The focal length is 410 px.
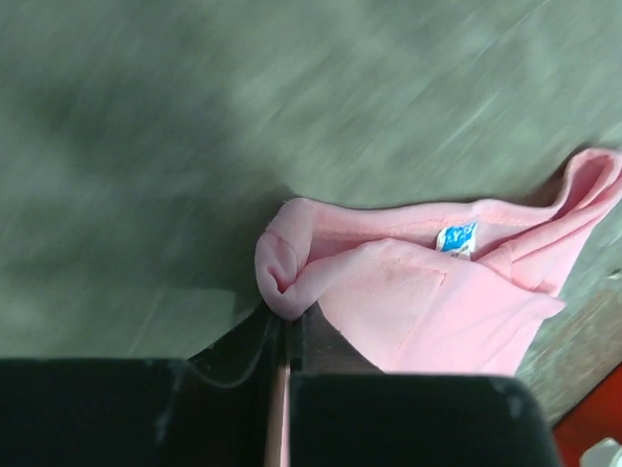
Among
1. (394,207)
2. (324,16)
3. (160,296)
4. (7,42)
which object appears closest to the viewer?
(7,42)

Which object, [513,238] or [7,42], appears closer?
[7,42]

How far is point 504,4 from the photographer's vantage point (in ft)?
0.427

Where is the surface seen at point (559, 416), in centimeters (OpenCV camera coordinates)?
(35.7, 26.3, 57.8)

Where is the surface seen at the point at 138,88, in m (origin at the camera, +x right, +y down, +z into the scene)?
(-0.039, -0.033, 0.092)

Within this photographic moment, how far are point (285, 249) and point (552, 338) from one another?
322 millimetres

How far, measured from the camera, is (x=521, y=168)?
18.5 centimetres

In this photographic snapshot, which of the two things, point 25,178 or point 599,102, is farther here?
point 599,102

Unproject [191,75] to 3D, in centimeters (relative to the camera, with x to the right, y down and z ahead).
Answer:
(-2.8, -3.7, 9.6)

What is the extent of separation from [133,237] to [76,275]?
0.059 ft

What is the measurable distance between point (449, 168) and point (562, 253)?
0.116m

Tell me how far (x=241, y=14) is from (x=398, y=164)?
74 millimetres

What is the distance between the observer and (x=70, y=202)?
0.098m

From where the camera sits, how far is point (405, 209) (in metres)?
0.159

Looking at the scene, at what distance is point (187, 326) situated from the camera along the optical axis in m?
0.138

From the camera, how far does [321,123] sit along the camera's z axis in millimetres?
121

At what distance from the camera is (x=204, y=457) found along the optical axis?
41 mm

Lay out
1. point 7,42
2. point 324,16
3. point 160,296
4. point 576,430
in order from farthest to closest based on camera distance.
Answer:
point 576,430 → point 160,296 → point 324,16 → point 7,42

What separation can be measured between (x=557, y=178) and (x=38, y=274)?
8.78 inches

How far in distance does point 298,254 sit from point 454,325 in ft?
0.402

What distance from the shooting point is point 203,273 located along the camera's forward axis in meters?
0.129

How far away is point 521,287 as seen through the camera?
230 mm

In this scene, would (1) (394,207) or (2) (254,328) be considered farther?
(1) (394,207)
